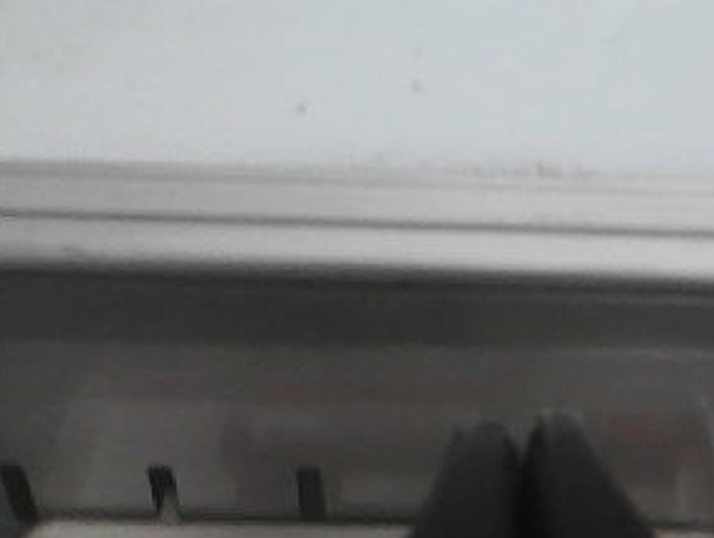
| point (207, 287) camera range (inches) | 9 |
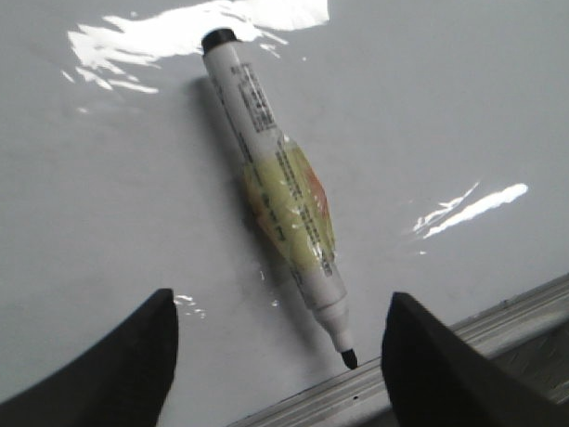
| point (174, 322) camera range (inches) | 4 |
